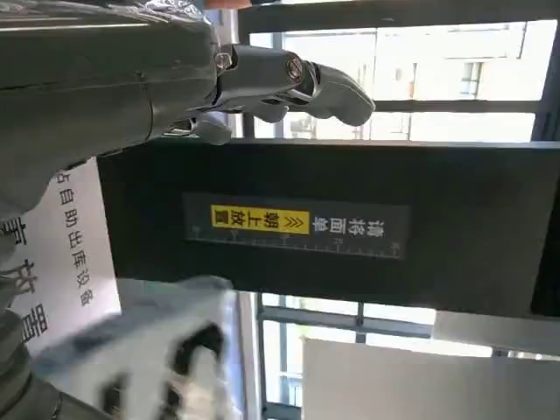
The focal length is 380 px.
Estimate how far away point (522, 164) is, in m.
0.280
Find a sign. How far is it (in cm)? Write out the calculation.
Location: (304, 225)
Edge pixels: (186, 219), (407, 232)
Apparent size = sqrt((407 - 186)^2 + (232 - 219)^2) = 221 px
Actual size ≈ 20.3 cm
Distance = focal length * actual size / apparent size = 380 * 20.3 / 221 = 34.9 cm
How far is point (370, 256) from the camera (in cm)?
33.1
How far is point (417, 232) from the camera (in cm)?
31.4
